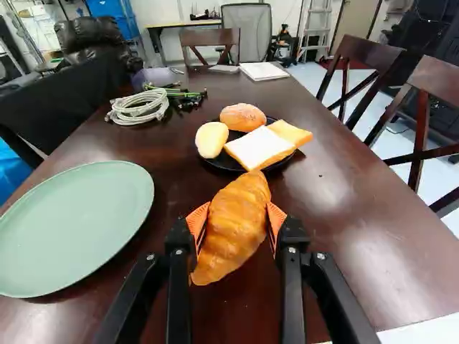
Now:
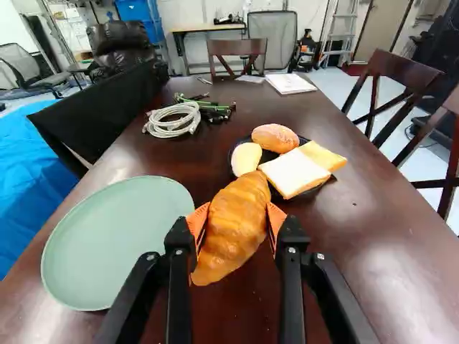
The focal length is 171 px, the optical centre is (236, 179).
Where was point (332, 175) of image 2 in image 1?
[298, 149]
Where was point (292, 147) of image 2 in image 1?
[259, 125]
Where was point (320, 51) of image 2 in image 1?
[297, 47]
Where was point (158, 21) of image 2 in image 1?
[132, 17]
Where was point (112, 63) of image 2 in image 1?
[84, 60]
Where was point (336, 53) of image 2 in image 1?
[313, 48]
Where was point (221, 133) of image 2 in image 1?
[190, 119]
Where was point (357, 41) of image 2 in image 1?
[333, 35]
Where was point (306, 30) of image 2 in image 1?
[283, 25]
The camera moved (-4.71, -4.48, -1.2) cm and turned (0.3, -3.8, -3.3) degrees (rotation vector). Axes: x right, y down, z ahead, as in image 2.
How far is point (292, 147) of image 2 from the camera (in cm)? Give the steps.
In image 1: (259, 125)
Lens distortion: small
Without the rotation = (259, 125) rotated by (-0.3, 3.8, 3.3) degrees = (274, 127)
Parallax in y = 127 - 147 = -20 px
Pixels from centre = 127 - 179 = -52 px
Depth = (focal length * move down - pixels from centre * move ahead) / parallax = (171 * (-4.48) - (-52) * (-1.2)) / (-20) = (-766.08 - 62.4) / (-20) = -828.48 / (-20) = 41.4 cm
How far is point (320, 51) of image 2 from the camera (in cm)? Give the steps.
In image 1: (297, 47)
Lens distortion: small
Without the rotation = (297, 47) rotated by (-0.3, 3.8, 3.3) degrees = (318, 49)
Parallax in x = 318 - 320 = -2 px, too small to triangulate
Depth ≈ 366.4 cm
